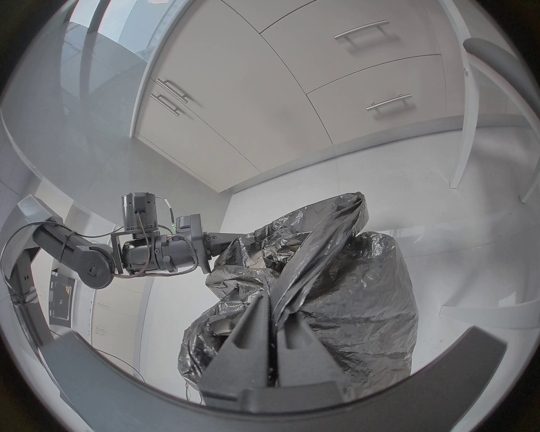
Query: distance camera the spot at pixel (374, 181)
A: 231 millimeters B: 447 millimeters
Result: B
Query: Tell me which of the spot at pixel (401, 184) and the spot at pixel (332, 132) is more distant from the lens.
A: the spot at pixel (332, 132) B: the spot at pixel (401, 184)
Result: A
Query: How far away does the spot at pixel (315, 193) sit from the point where this was shot?
A: 1900 millimeters B: 602 millimeters C: 883 millimeters D: 1295 millimeters
Result: B
Query: Estimate the distance between the camera and the spot at pixel (260, 134).
A: 246 millimeters B: 360 millimeters C: 526 millimeters
Result: C
Query: Give the depth of the spot at pixel (153, 307) relative to the camera.
A: 4410 millimeters B: 679 millimeters C: 1266 millimeters D: 2363 millimeters
Result: C
Query: the depth at the spot at pixel (257, 198)?
A: 1342 millimeters B: 856 millimeters
Result: B
Query: What's the as-the-crow-flies distance from the spot at pixel (374, 181) to the spot at pixel (332, 132)?
A: 232 millimeters B: 343 millimeters C: 748 millimeters D: 507 millimeters
Result: A
